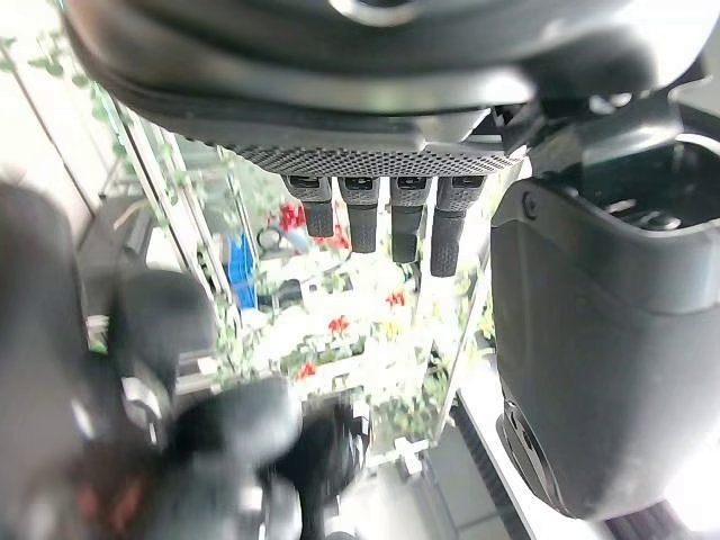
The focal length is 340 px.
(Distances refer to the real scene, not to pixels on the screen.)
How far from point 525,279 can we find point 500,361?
0.041 m

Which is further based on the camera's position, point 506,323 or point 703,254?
point 506,323

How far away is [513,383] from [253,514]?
11.0 centimetres

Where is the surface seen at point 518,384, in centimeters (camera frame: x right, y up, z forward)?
(4.3, -3.1, 10.4)

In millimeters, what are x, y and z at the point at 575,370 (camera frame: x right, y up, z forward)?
(47, -21, 81)

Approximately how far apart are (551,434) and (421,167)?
0.080 m

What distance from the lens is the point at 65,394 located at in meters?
0.139

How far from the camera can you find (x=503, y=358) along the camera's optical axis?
112mm

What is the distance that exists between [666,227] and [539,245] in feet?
0.072

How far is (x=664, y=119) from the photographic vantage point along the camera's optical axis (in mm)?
63

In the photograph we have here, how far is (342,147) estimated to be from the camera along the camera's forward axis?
7.1 cm

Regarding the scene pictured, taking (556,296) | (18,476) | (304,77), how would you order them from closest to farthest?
(304,77) → (556,296) → (18,476)

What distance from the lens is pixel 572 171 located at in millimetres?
68

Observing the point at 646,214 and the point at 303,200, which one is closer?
the point at 646,214

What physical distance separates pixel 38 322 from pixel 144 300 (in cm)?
4.9

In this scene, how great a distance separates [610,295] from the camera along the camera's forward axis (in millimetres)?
68

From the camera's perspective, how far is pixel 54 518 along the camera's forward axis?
0.388 feet

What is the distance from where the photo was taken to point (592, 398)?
0.080 meters

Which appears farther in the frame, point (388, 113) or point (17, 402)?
point (17, 402)

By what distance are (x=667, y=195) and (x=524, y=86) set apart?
36 mm

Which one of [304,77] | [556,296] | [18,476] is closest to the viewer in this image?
[304,77]

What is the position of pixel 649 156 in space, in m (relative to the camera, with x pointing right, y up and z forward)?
(0.052, 0.024, 0.066)

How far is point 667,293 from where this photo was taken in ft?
0.207
